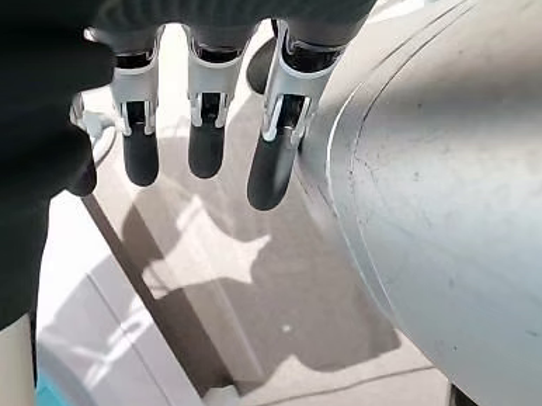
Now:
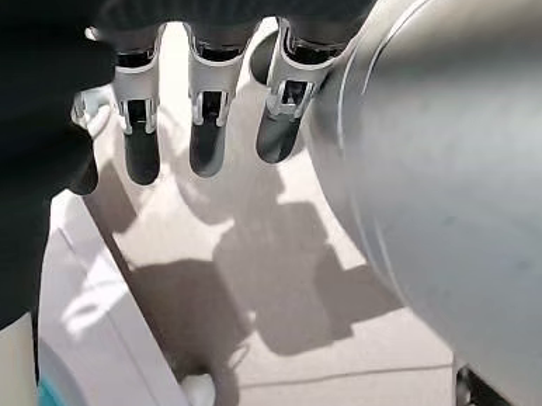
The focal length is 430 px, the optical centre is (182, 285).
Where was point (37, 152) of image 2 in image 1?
on the gripper
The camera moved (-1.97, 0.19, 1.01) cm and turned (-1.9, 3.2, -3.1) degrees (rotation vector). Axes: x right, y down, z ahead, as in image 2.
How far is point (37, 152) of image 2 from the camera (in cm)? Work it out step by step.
Match in image 1: it moves with the camera, so can't triangulate
Depth by eye ~ 5.3 cm
